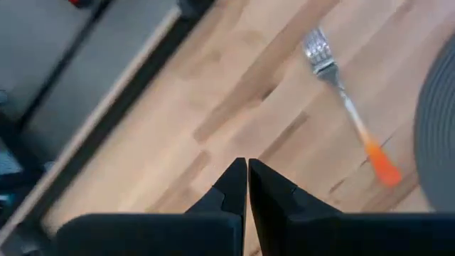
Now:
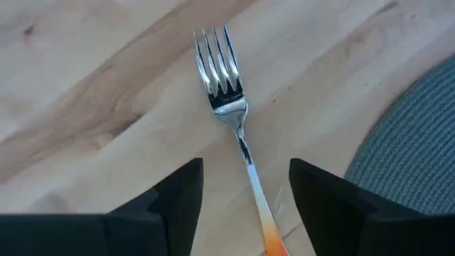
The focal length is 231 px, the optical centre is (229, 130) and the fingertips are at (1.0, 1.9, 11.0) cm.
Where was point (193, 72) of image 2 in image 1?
[301, 55]
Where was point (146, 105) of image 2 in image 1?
[278, 79]
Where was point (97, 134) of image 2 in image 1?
[254, 100]
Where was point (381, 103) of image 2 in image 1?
[436, 46]
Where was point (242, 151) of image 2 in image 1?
[340, 94]
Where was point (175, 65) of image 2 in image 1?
[292, 52]
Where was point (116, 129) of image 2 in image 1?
[264, 95]
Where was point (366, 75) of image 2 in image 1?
[419, 29]
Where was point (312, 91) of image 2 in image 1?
[379, 48]
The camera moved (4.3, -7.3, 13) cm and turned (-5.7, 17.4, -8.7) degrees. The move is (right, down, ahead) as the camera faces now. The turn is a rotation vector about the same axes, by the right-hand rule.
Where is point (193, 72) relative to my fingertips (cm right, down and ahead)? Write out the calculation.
Match in image 1: (301, 55)
Lens distortion: small
With the camera's turn undone = (301, 55) rotated by (5.7, -17.4, 8.7) degrees = (242, 40)
Parallax in x = 242 − 193 = 49 px
Pixels from centre = 242 − 229 = 13 px
Depth = (focal length × move right − pixels from centre × move ahead) ÷ parallax = (231 × 4.3 − 13 × 13) ÷ 49 = (993.3 − 169) ÷ 49 = 824.3 ÷ 49 = 16.8 cm
Right of the camera = (x − centre x) × depth ÷ focal length = (193 − 229) × 16.8 ÷ 231 = -2.6 cm
Down from the camera = (y − centre y) × depth ÷ focal length = (72 − 130) × 16.8 ÷ 231 = -4.2 cm
Offset = (right, down, depth) − fingertips = (-2.6, -4.2, 16.8) − (1.0, 1.9, 11.0) = (-3.6, -6.1, 5.8) cm
Between the fingers? no
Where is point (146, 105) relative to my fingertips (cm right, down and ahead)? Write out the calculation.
Match in image 1: (278, 79)
Lens distortion: small
With the camera's turn undone = (278, 79) rotated by (5.7, -17.4, 8.7) degrees = (217, 58)
Parallax in x = 217 − 146 = 71 px
Pixels from centre = 217 − 229 = -12 px
Depth = (focal length × move right − pixels from centre × move ahead) ÷ parallax = (231 × 4.3 − (-12) × 13) ÷ 71 = (993.3 − (-156)) ÷ 71 = 1149.3 ÷ 71 = 16.2 cm
Right of the camera = (x − centre x) × depth ÷ focal length = (146 − 229) × 16.2 ÷ 231 = -5.8 cm
Down from the camera = (y − centre y) × depth ÷ focal length = (105 − 130) × 16.2 ÷ 231 = -1.8 cm
Offset = (right, down, depth) − fingertips = (-5.8, -1.8, 16.2) − (1.0, 1.9, 11.0) = (-6.8, -3.7, 5.2) cm
Between the fingers? no
